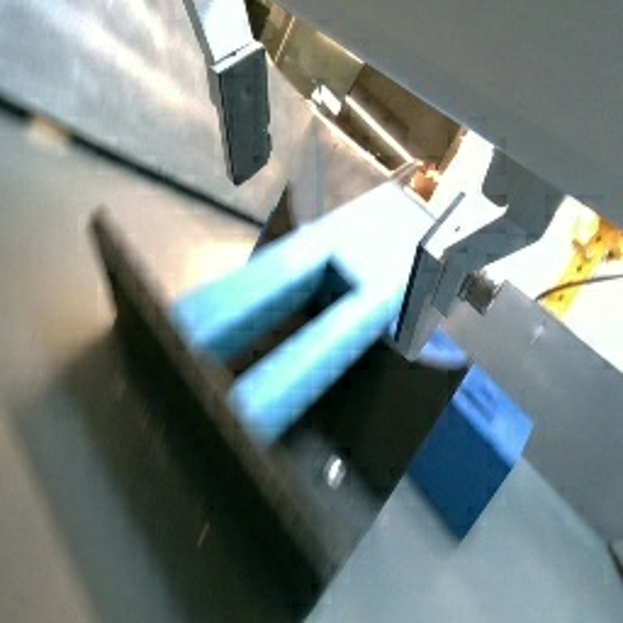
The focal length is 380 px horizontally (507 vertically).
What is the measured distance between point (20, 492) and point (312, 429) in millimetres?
125

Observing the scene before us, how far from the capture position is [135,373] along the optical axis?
0.15 metres

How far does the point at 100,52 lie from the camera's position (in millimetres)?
308

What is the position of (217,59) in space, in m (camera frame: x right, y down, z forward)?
(-0.032, -0.069, 0.138)

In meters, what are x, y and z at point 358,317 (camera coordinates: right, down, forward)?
(0.023, 0.002, 0.161)

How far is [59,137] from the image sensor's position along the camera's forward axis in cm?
27.7

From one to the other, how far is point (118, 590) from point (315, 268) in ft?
0.38

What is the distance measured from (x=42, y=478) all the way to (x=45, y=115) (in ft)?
0.79

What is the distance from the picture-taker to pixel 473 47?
0.06 m

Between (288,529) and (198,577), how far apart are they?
3.5 centimetres

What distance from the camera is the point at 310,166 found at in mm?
648

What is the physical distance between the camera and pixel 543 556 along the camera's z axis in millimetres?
300

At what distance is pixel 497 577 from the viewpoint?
225 millimetres

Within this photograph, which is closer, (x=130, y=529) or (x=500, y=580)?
(x=130, y=529)

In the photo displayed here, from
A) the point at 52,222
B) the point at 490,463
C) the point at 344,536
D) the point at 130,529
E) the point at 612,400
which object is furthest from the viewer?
the point at 612,400

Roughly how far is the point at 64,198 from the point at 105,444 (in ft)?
0.48

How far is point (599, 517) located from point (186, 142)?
59.5 cm

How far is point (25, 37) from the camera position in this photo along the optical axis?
0.26 meters

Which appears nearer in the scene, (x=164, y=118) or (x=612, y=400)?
(x=164, y=118)

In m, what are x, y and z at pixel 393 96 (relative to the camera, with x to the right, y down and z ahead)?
(0.712, -1.297, 3.031)

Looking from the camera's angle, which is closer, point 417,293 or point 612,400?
point 417,293

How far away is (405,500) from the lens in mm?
221

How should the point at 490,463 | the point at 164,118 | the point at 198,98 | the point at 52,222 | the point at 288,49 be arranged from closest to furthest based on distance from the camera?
the point at 52,222 → the point at 490,463 → the point at 164,118 → the point at 198,98 → the point at 288,49
